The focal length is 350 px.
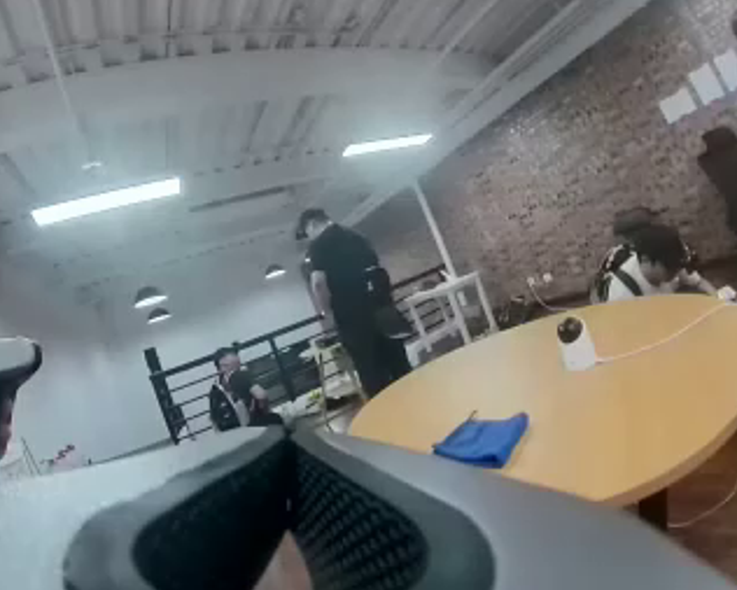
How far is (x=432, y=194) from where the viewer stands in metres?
5.048

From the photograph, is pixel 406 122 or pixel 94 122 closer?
pixel 94 122

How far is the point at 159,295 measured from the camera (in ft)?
14.573

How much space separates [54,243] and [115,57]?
2849mm

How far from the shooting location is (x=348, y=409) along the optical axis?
3350 millimetres

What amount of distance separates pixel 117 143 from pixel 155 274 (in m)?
2.979

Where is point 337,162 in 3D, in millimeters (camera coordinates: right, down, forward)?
(-374, -1740, 4396)

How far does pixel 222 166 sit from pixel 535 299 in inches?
158.72

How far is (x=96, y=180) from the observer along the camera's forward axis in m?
2.572

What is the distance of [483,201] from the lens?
4.419 m

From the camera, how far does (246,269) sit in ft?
17.915

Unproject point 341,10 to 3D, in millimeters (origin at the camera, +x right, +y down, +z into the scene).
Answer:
(-101, -1947, 1984)

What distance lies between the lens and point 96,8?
1.101 meters

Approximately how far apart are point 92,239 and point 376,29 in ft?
13.233

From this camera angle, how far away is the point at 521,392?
0.774 meters

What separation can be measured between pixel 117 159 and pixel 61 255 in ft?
7.431

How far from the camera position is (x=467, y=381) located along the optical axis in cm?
97.7

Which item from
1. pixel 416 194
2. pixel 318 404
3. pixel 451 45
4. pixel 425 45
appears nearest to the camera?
pixel 451 45

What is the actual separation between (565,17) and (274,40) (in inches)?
97.35

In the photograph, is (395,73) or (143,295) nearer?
(395,73)

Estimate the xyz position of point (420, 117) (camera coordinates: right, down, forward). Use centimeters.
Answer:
(75.5, -229.8, 433.9)

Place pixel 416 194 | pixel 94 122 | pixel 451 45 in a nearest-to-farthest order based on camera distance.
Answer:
1. pixel 94 122
2. pixel 451 45
3. pixel 416 194

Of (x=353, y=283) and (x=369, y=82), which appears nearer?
(x=353, y=283)
